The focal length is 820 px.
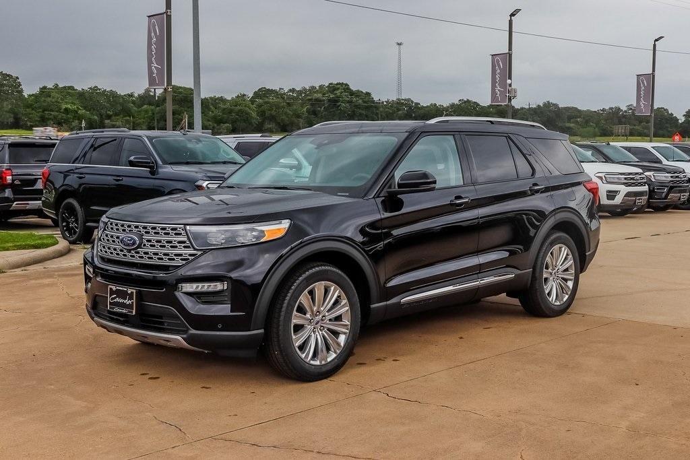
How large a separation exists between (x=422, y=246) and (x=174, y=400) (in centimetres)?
213

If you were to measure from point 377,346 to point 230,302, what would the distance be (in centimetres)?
172

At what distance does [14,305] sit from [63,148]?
6470mm

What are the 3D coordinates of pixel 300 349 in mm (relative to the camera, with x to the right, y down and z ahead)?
(-290, 775, 5285)

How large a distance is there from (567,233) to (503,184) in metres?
1.13

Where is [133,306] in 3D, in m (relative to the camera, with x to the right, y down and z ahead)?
(-1.35, 0.49, 5.23)

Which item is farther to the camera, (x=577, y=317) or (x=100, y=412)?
(x=577, y=317)

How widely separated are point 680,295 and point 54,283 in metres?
6.87

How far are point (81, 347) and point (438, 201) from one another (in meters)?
3.01

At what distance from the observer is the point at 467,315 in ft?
24.7

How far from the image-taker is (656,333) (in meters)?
6.68

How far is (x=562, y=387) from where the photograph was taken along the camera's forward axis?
521cm

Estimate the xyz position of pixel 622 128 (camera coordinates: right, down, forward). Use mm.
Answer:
(19825, -7209, 58312)

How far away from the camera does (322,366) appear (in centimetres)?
536

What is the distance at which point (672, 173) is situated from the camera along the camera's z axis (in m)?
20.0

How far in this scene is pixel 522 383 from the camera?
209 inches

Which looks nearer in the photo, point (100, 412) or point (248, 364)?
point (100, 412)

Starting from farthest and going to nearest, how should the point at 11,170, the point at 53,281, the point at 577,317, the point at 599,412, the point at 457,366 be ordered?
the point at 11,170 > the point at 53,281 > the point at 577,317 > the point at 457,366 > the point at 599,412

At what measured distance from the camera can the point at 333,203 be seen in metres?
5.61

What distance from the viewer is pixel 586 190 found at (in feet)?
25.7

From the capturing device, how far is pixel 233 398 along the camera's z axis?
509 cm

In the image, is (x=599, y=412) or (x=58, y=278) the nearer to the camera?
(x=599, y=412)

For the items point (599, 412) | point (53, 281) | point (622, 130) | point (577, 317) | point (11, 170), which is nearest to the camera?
point (599, 412)
